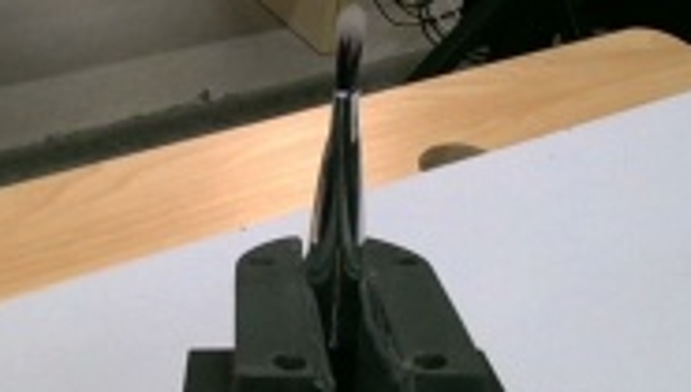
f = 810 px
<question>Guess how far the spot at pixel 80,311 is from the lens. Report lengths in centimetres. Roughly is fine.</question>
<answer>31 centimetres</answer>
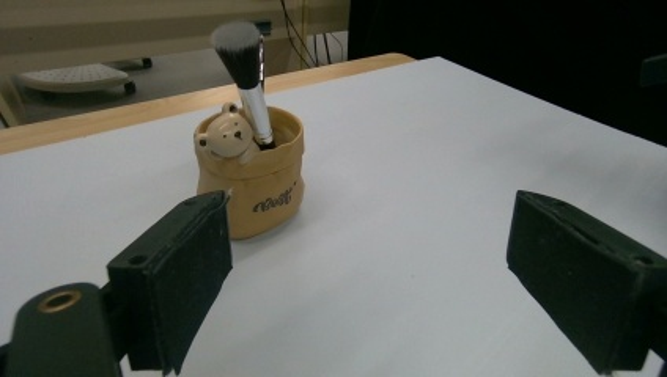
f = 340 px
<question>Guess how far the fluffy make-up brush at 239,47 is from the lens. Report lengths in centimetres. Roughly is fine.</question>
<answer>17 centimetres</answer>
